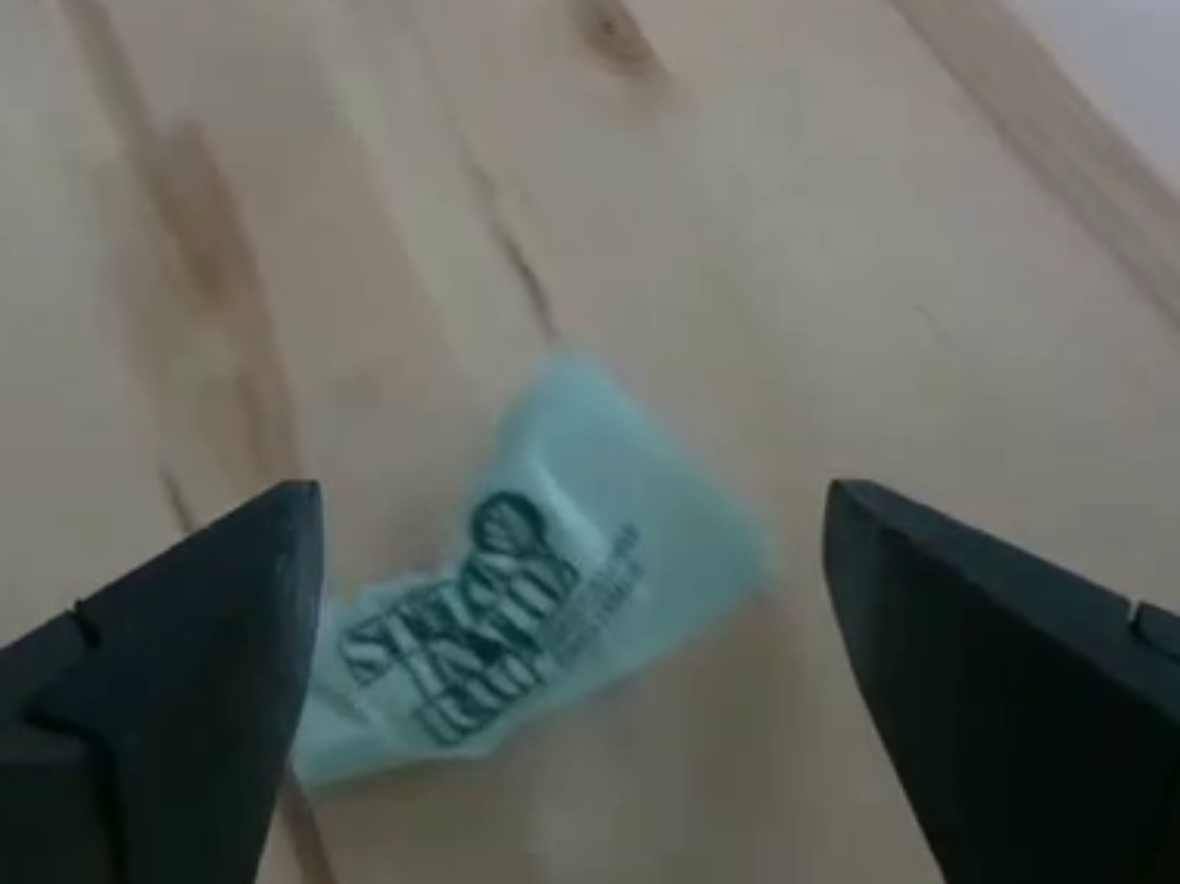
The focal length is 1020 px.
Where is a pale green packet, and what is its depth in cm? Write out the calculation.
Location: (608, 555)
Opposite edges: (370, 771), (680, 451)
Size in pixels = √((680 - 370)² + (771 - 451)²) = 446 px
Real size ≈ 5.0 cm
Depth = focal length × real size / size in pixels = 1020 × 5.0 / 446 = 11.4 cm
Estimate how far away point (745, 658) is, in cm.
11.6
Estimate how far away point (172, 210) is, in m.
0.151
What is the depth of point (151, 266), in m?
0.149
